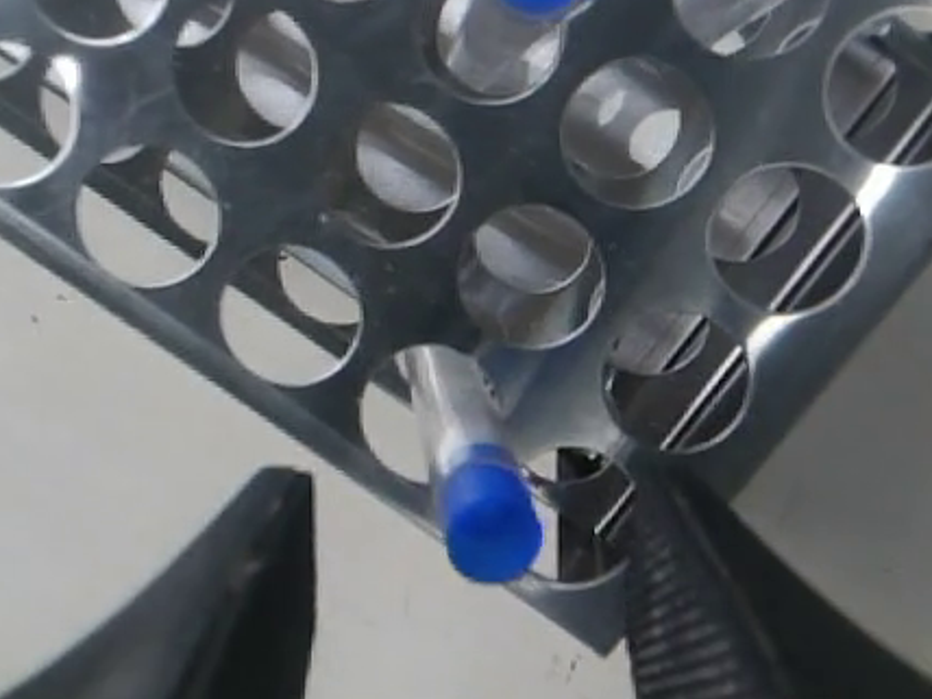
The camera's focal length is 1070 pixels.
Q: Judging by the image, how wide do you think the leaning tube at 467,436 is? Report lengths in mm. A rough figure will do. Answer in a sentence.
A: The real-world width of the leaning tube at 467,436 is close to 11 millimeters.
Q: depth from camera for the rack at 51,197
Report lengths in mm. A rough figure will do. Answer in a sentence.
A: The distance between the lens and the rack at 51,197 is 160 millimeters.
